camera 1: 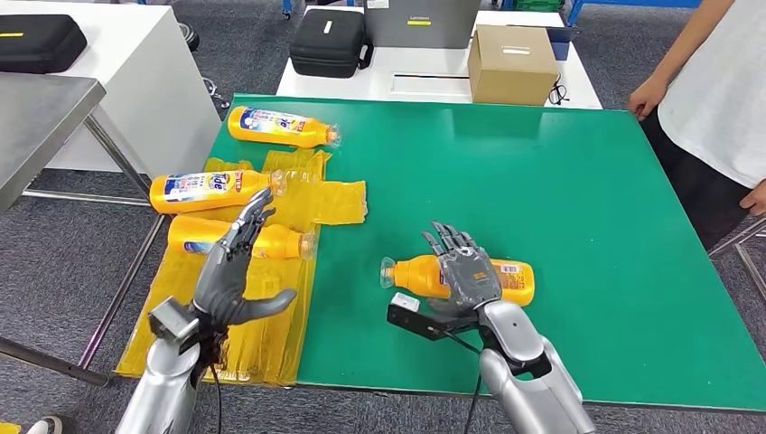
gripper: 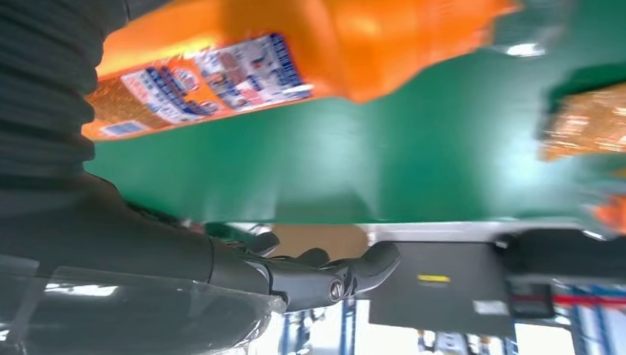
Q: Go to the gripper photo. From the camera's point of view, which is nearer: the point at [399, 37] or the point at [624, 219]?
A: point at [399, 37]
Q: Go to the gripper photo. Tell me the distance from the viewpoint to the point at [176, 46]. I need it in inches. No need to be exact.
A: 6
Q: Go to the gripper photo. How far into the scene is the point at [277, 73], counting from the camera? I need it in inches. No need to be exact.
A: 7
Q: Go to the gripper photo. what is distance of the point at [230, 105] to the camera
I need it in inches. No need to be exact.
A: 8
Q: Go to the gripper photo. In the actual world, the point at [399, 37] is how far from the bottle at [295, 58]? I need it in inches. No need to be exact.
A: 2
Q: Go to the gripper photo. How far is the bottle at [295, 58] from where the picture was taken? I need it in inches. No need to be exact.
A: 6
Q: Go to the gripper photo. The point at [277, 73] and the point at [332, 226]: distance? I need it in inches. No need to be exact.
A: 25
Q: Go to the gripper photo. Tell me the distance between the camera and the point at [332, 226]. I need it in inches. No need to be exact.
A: 30
